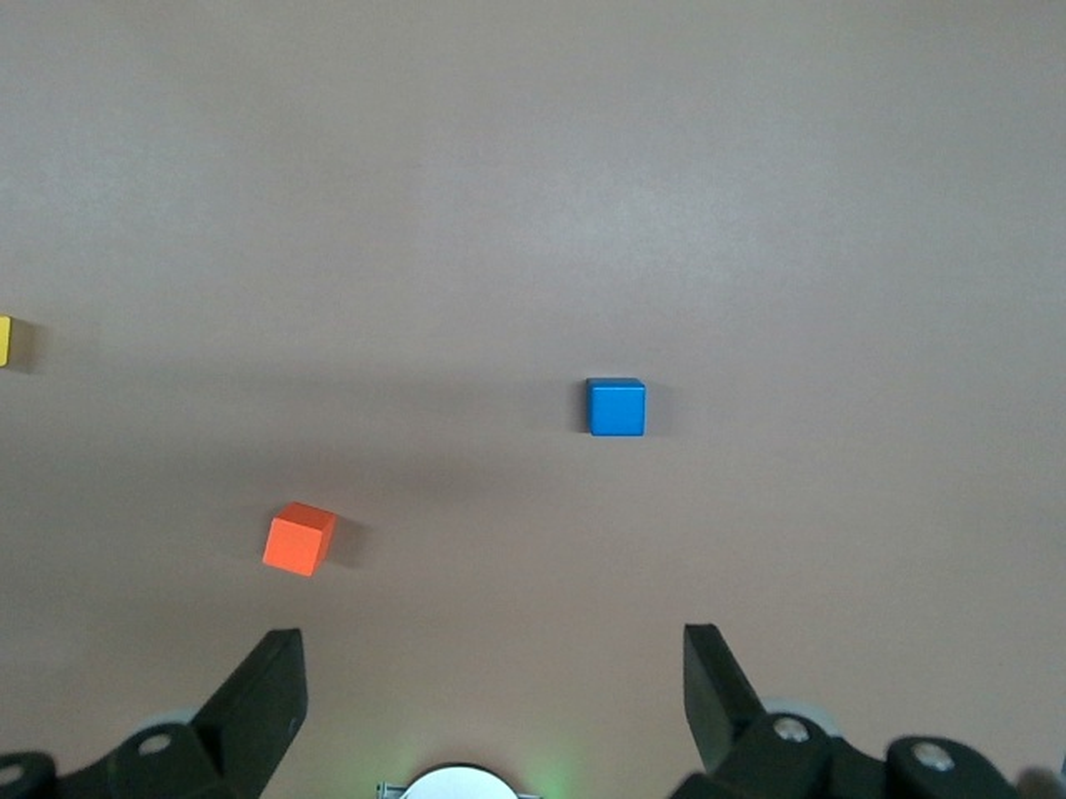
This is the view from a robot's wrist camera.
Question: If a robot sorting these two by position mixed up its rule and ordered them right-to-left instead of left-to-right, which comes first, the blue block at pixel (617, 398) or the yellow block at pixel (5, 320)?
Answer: The blue block

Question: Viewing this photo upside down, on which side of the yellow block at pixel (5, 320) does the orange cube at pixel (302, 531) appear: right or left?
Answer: Left

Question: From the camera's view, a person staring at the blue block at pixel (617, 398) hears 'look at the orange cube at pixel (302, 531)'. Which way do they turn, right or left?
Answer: Left

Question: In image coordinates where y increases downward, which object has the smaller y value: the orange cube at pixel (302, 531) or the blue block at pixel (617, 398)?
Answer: The blue block

